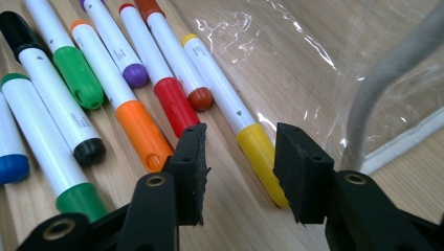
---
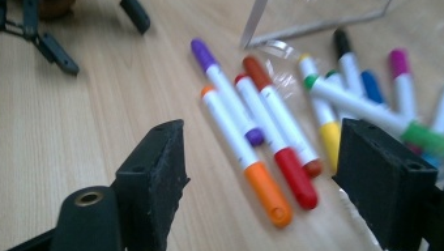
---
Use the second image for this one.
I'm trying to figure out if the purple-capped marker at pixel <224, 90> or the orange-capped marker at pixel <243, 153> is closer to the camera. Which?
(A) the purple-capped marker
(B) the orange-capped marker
B
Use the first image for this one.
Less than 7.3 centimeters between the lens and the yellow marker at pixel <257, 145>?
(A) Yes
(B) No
B
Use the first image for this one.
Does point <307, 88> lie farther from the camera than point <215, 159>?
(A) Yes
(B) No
A
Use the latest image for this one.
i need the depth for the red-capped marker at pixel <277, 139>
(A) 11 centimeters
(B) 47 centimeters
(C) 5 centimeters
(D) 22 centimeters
D
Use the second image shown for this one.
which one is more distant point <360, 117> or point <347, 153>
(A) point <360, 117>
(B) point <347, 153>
A
